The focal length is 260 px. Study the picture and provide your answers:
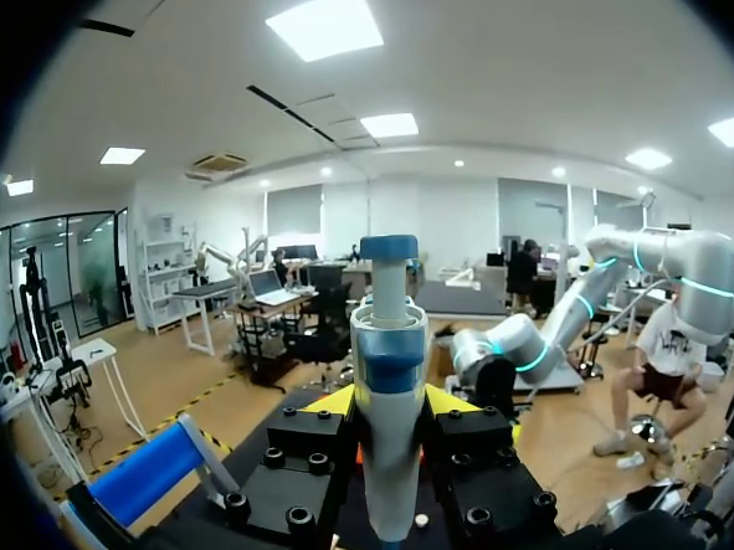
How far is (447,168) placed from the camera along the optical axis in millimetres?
4344

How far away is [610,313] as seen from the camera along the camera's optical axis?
61.33 inches

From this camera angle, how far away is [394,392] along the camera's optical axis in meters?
0.075

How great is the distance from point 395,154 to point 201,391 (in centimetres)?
390.9

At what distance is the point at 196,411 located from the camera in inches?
63.91

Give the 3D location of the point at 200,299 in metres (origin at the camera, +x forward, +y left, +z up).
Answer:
(2.568, 1.902, -0.255)

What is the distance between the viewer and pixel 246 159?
3.641 meters

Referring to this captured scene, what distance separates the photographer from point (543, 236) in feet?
14.538

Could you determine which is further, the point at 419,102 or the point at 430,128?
the point at 430,128

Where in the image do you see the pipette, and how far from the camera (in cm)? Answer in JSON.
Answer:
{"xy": [388, 338], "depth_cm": 7.4}

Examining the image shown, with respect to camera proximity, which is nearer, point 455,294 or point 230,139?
point 455,294

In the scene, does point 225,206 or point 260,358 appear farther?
point 225,206

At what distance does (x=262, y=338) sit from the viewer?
249.5 centimetres

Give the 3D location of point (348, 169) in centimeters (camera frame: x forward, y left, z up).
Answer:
(450.1, 35.7, 190.6)

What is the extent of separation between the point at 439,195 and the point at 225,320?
4.566 meters

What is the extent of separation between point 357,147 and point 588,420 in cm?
426.4

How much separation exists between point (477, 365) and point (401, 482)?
1.252 feet

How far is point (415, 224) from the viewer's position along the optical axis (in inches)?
199.07
